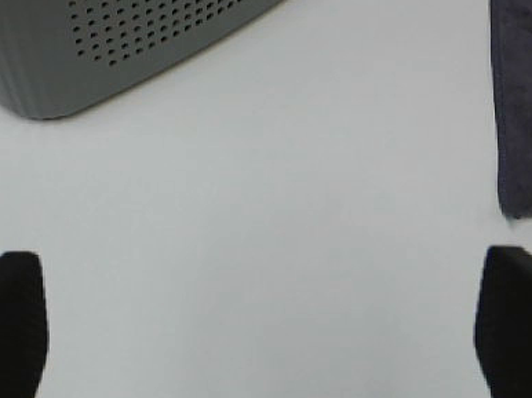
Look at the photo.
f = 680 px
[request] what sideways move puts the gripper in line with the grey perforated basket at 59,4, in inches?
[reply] 4.5 inches to the left.
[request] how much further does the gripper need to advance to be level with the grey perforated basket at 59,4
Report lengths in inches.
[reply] 11.7 inches.
